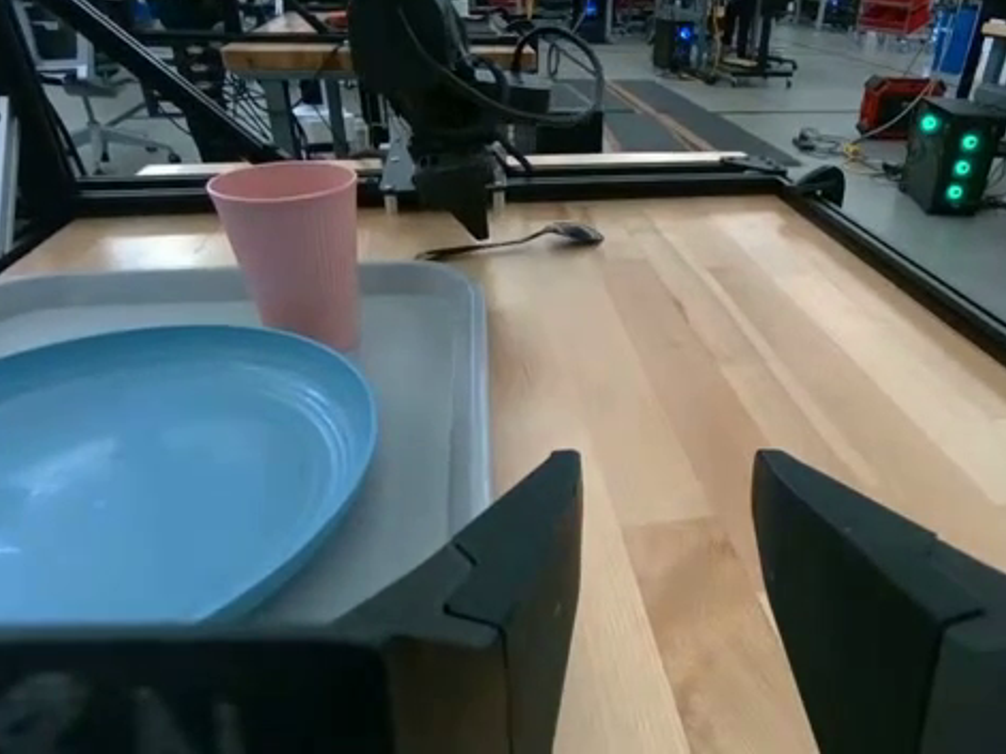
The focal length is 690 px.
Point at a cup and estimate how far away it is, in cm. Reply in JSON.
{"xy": [312, 223], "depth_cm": 38.5}
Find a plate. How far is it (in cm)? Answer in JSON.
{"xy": [146, 456], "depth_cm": 34.0}
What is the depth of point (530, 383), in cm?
42.3
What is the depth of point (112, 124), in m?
3.31
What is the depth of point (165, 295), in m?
0.51
